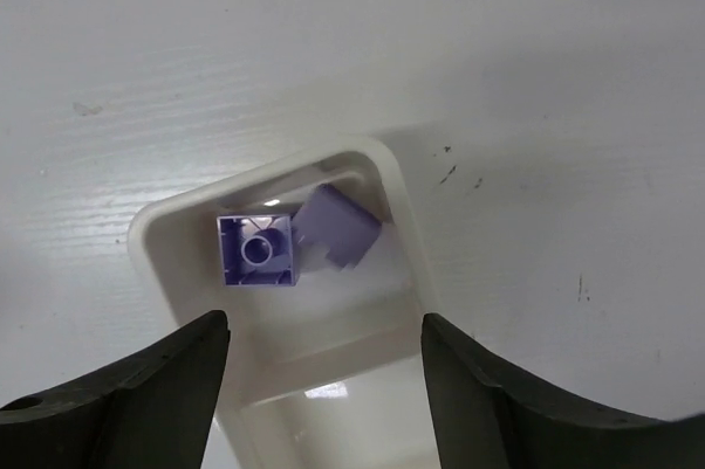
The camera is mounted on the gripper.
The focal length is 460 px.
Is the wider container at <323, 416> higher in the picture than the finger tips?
No
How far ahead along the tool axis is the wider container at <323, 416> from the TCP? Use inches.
0.4 in
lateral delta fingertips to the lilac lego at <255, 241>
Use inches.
Left by 1.2 in
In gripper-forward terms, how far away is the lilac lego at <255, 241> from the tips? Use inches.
2.1 in
